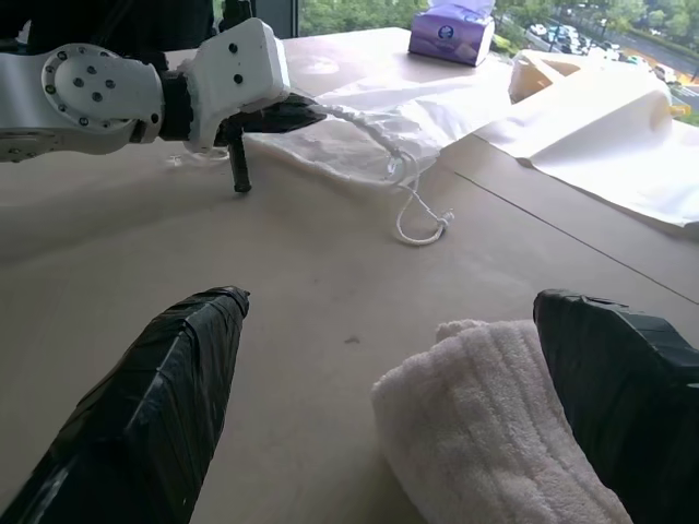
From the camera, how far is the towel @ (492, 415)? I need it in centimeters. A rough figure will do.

14 cm

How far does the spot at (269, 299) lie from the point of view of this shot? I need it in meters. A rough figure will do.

0.25 m

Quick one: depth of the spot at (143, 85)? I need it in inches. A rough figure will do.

10 in

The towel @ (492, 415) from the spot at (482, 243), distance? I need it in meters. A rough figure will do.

0.20 m

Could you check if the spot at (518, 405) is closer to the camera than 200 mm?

yes

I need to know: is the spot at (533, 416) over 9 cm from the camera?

yes

